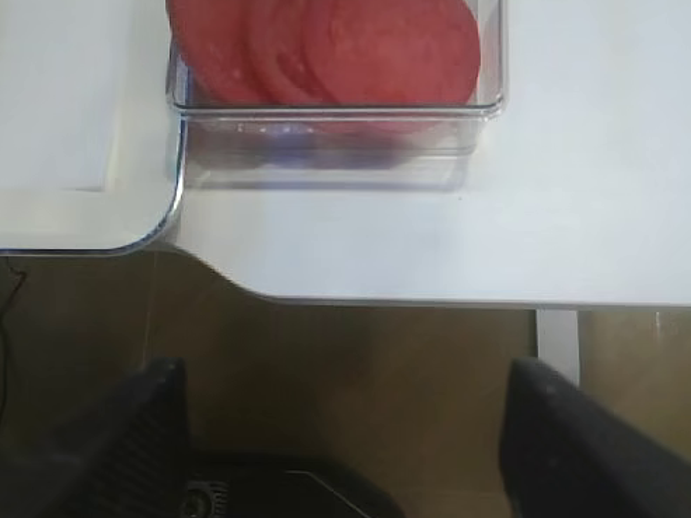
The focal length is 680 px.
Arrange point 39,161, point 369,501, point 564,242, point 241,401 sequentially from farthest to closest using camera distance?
1. point 241,401
2. point 369,501
3. point 39,161
4. point 564,242

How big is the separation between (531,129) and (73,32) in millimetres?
223

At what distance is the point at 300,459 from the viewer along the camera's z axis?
3.436ft

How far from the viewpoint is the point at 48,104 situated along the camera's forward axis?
0.329m

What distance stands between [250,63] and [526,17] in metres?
0.132

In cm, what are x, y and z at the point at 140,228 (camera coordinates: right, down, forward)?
(-8.7, -1.3, 29.1)

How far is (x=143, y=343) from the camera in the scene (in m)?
1.114

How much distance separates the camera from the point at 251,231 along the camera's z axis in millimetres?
307

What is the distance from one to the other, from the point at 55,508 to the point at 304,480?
37.74 inches

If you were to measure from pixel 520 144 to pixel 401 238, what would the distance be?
0.068 metres

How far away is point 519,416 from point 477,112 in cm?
17.0

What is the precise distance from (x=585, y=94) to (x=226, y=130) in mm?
160

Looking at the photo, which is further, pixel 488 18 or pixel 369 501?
pixel 369 501

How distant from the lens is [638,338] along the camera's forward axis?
104.8 centimetres

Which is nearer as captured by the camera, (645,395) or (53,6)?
(53,6)

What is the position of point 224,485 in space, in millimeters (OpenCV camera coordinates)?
(-176, 330, 996)

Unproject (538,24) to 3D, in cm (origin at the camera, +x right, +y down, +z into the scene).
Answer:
(8.9, -10.8, 31.8)

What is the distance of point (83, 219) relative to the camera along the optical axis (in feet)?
0.996

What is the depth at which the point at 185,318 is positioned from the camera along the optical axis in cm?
111.7

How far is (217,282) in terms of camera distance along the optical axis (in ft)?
3.696

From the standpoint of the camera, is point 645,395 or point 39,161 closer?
point 39,161

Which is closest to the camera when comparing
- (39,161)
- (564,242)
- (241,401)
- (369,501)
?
(564,242)

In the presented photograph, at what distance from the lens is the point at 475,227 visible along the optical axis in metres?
0.300
